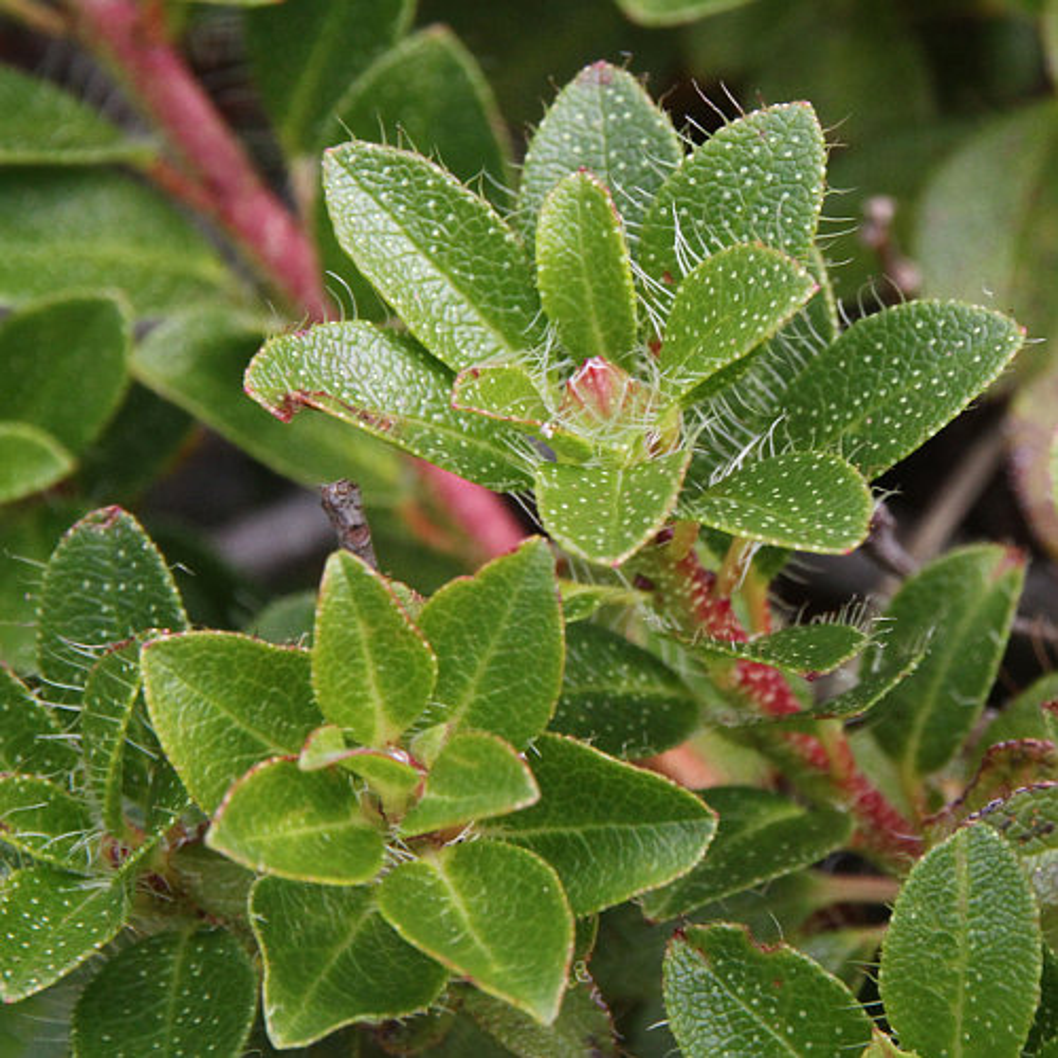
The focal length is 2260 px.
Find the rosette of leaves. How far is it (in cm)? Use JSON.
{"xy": [633, 331], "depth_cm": 14.0}
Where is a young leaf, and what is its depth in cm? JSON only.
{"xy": [384, 398], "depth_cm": 13.6}
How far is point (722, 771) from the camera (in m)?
0.177
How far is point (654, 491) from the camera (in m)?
0.130
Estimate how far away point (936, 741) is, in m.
0.163
